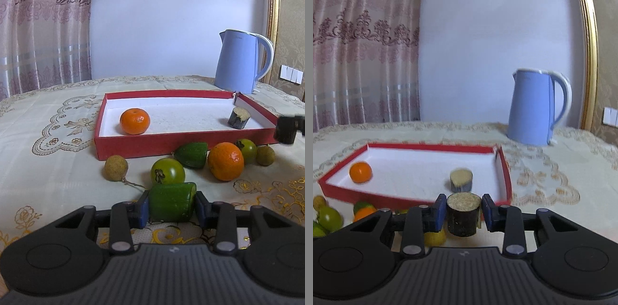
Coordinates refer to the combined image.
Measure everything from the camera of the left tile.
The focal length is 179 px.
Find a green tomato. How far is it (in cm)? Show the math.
Location: (168, 170)
Edge pixels: (150, 172), (183, 169)
Apparent size = sqrt((183 - 150)^2 + (172 - 169)^2) = 33 px
True size: about 3.3 cm
Distance from the camera = focal length * true size / apparent size = 179 * 3.3 / 33 = 17.9 cm
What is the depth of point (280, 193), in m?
0.176
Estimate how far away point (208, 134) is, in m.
0.226
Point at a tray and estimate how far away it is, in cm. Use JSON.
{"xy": [155, 146], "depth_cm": 21.8}
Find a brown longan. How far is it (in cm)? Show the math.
Location: (116, 168)
Edge pixels: (112, 181), (119, 155)
Apparent size = sqrt((119 - 112)^2 + (181 - 155)^2) = 27 px
True size: about 2.8 cm
Distance from the camera = focal length * true size / apparent size = 179 * 2.8 / 27 = 18.6 cm
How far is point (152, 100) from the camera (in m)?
0.371
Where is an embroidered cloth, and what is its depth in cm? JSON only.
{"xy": [47, 156], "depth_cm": 21.0}
